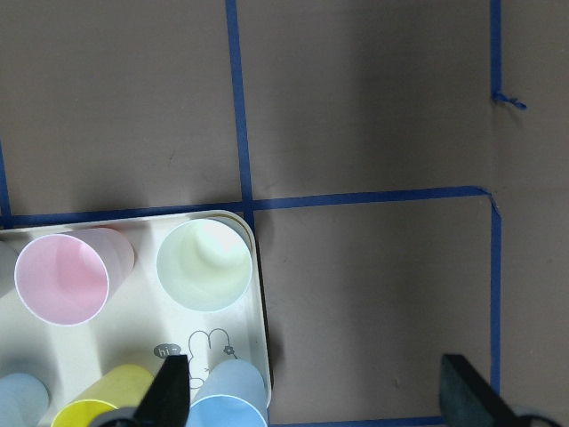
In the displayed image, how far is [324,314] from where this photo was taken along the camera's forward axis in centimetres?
38.9

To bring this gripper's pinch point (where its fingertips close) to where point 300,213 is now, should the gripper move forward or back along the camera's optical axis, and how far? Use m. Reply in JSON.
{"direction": "forward", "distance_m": 0.214}

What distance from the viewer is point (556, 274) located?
1.255ft

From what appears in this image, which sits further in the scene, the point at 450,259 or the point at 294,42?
the point at 450,259

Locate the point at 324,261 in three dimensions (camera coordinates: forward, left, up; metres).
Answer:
(0.381, -0.034, -0.045)

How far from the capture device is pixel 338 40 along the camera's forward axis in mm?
351

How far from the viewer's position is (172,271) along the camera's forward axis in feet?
1.216

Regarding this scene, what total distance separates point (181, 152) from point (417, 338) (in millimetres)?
280

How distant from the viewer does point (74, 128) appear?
0.363 m

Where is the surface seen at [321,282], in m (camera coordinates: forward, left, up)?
(0.384, -0.031, -0.065)

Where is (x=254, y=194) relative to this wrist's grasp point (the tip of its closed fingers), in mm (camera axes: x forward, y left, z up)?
(211, 42, 75)

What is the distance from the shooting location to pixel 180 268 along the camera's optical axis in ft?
1.239

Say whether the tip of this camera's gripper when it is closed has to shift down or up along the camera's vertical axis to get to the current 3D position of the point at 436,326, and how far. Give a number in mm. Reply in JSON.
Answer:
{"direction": "down", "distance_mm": 49}

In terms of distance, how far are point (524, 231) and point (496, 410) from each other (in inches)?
12.28

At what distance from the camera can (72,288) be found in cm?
35.6

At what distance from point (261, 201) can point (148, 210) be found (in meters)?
0.103

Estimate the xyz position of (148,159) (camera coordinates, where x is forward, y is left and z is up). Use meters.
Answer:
(0.367, 0.124, 0.048)

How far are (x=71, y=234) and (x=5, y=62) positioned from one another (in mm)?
165

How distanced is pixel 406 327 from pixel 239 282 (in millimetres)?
164

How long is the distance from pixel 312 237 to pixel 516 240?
18.8 centimetres

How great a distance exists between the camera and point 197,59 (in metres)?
0.354

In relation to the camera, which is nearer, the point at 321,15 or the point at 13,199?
the point at 321,15

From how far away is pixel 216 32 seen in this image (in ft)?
1.150

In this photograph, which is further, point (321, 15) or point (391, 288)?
point (391, 288)

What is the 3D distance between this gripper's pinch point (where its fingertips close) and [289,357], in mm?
249
